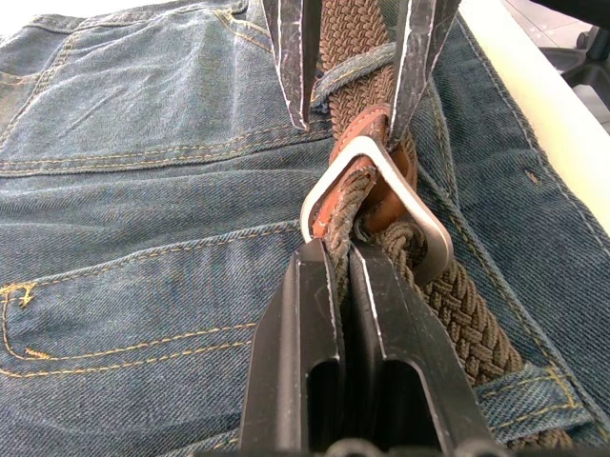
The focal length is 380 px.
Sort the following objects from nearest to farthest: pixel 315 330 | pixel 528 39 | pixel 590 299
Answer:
pixel 315 330
pixel 590 299
pixel 528 39

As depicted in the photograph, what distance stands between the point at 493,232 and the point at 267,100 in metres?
0.115

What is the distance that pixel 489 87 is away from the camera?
16.7 centimetres

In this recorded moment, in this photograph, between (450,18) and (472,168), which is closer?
(450,18)

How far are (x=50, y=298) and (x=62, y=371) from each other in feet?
0.099

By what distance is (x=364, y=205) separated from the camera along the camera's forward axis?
0.312 ft

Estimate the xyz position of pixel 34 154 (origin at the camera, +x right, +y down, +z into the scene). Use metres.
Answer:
(-0.141, -0.038, 0.194)

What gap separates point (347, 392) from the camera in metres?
0.065

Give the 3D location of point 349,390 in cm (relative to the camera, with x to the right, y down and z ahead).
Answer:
(0.8, 2.9, 6.6)

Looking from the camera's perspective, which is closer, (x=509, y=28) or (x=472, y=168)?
(x=472, y=168)

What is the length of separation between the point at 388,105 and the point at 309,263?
65mm

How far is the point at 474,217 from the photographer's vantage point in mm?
128

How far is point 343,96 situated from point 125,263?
10.0 cm

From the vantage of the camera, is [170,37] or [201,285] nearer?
[201,285]

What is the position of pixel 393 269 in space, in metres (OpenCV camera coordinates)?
(0.017, 0.008, 0.074)

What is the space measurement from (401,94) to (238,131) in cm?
9.3

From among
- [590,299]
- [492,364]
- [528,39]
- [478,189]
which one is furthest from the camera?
[528,39]

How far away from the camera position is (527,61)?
0.569ft

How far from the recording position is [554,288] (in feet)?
0.362

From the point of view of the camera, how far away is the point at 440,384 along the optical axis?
0.181 feet

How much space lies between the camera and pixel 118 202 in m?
0.159

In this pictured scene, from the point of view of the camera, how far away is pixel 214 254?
128mm

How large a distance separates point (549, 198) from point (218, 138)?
0.134 m
